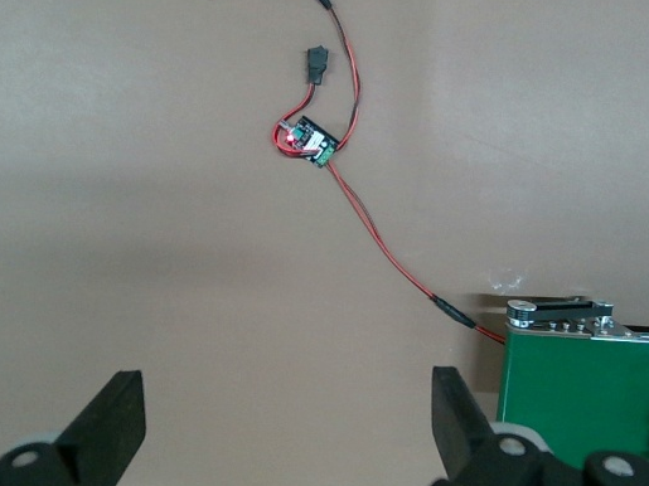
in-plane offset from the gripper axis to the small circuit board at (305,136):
0.01 m to the left, then 0.09 m up
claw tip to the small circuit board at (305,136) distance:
0.38 m
